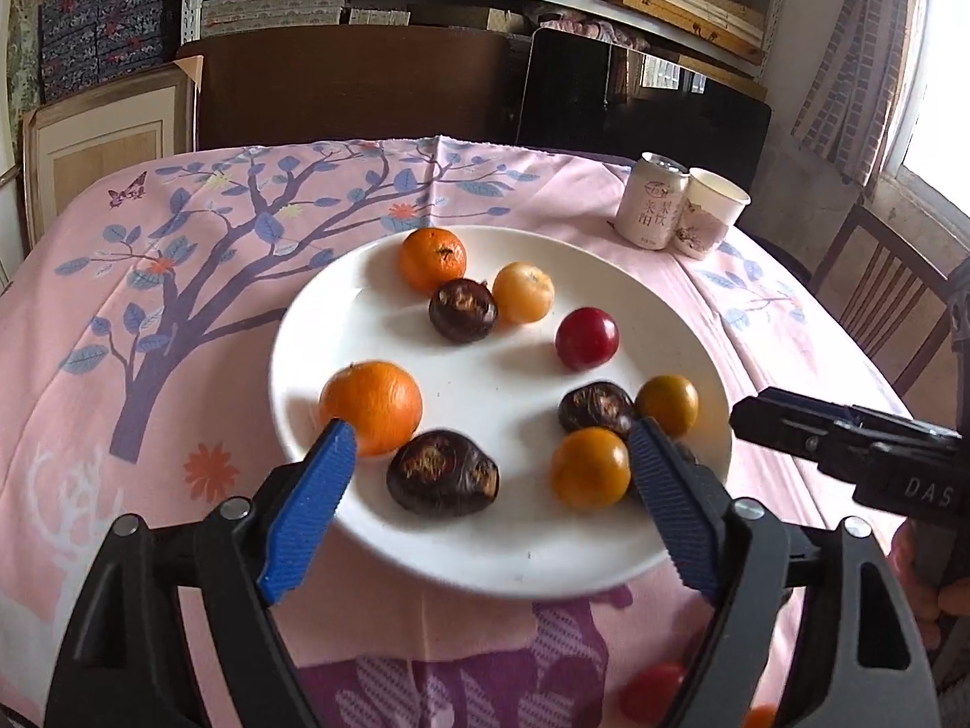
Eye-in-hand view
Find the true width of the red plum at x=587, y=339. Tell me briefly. Somewhere near 1.6 inches.
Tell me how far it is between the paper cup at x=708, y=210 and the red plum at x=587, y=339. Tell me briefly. approx 9.8 inches
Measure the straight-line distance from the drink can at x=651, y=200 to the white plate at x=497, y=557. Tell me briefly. About 13.7 inches, straight-line.
